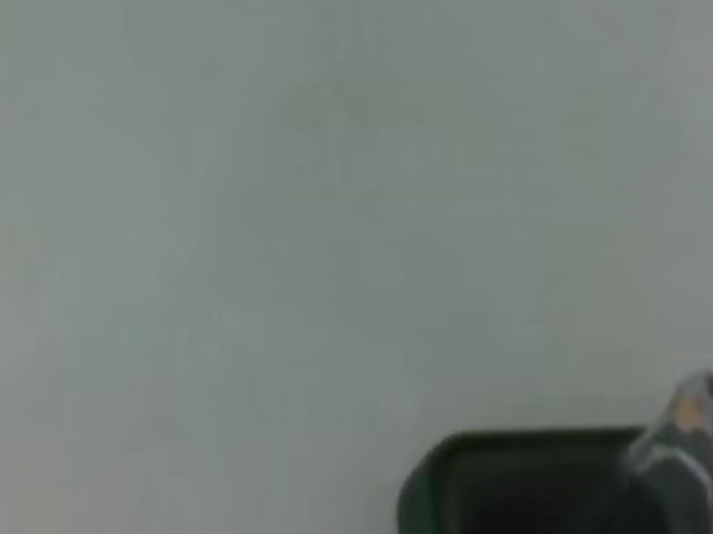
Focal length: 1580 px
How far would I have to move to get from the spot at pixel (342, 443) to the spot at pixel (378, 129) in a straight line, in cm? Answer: Approx. 6.0 cm.
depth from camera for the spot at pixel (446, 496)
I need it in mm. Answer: Approx. 225 mm.
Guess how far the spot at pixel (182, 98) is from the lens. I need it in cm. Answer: Approx. 26.8 cm.
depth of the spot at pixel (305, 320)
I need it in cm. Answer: Approx. 25.5 cm.
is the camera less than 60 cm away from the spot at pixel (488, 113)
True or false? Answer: True.
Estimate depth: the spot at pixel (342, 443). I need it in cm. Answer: Approx. 24.6 cm.
